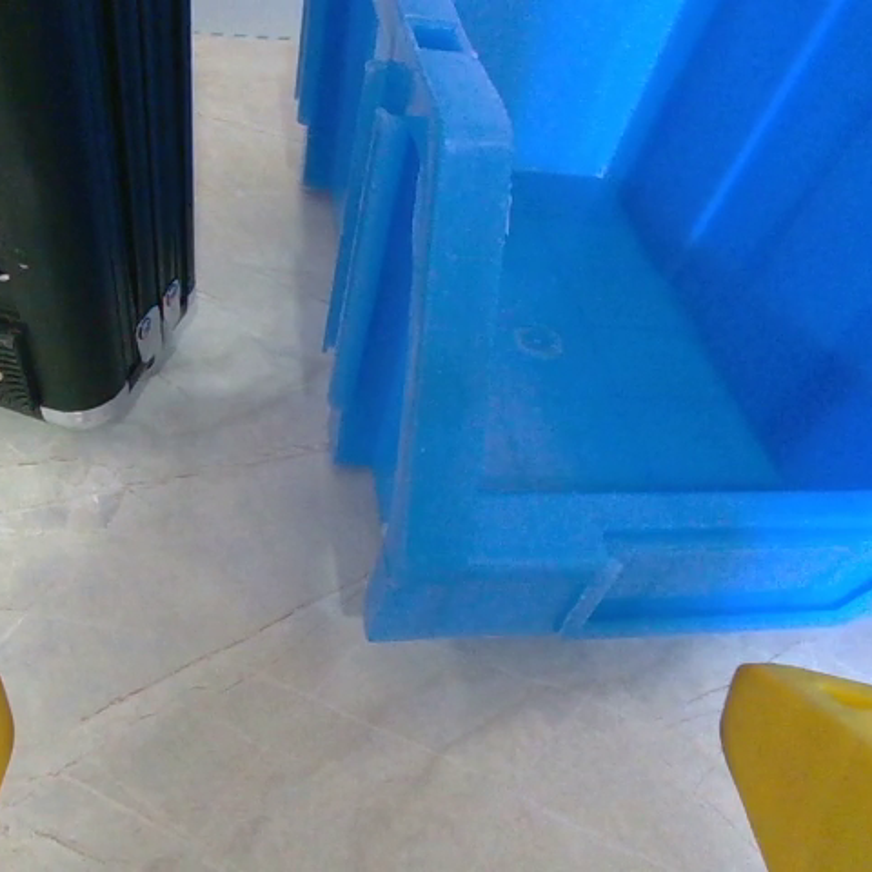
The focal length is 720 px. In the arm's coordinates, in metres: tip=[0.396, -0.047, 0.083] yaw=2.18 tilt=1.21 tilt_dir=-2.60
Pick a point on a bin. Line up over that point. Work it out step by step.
Bin: pixel (445, 364)
Spot straight below the gripper: (309, 836)
Offset right in the picture ≈ 0.011 m
Offset up in the picture ≈ 0.051 m
Picture right, in the arm's axes = (cos(yaw), sin(yaw)) = (cos(2.18), sin(2.18)) = (-0.572, 0.820)
Picture up, in the arm's axes = (-sin(yaw), cos(yaw)) = (-0.820, -0.572)
Move = offset right × picture right + offset up × picture up = 0.011 × (-0.572, 0.820) + 0.051 × (-0.820, -0.572) = (-0.048, -0.020) m
Target = tip + move = (0.396, -0.047) + (-0.048, -0.020) = (0.348, -0.067) m
Length of the move = √((-0.048)² + (-0.020)²) = 0.052 m
Already lined up (within 0.02 m)? 0.052 ≥ 0.02, so no
